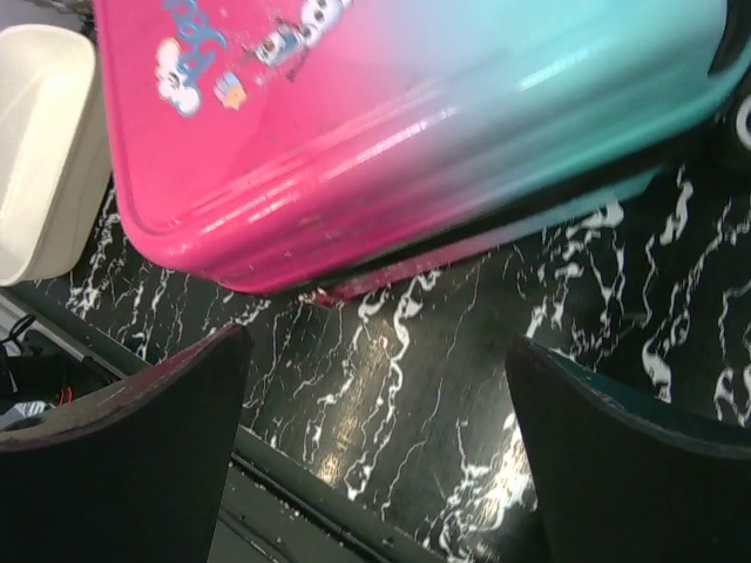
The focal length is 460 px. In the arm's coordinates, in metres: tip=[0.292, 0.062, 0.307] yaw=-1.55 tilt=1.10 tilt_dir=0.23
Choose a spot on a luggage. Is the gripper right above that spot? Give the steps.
Luggage: at (345, 147)
Going straight down, the gripper lands at: (503, 363)
Offset right in the image ≈ -0.040 m
Offset up in the image ≈ 0.105 m
Image right, in the arm's axes = (cos(yaw), sin(yaw)) = (cos(-1.55), sin(-1.55)) = (0.021, -1.000)
Image up, in the arm's axes = (-sin(yaw), cos(yaw)) = (1.000, 0.021)
Move = offset right × image right + offset up × image up = -0.040 × (0.021, -1.000) + 0.105 × (1.000, 0.021) = (0.104, 0.042) m
New position = tip + move = (0.292, 0.062) + (0.104, 0.042) = (0.396, 0.104) m
Length of the move = √(0.104² + 0.042²) = 0.112 m
Lined up (within 0.02 m)? 0.112 ≥ 0.02, so no
